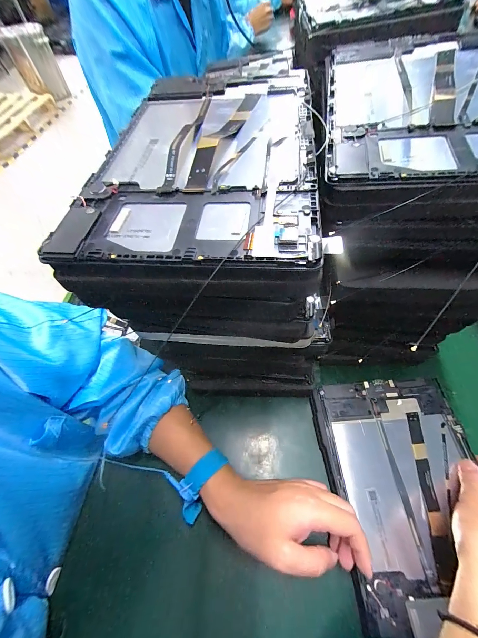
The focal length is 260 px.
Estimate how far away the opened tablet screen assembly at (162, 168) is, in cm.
18.8
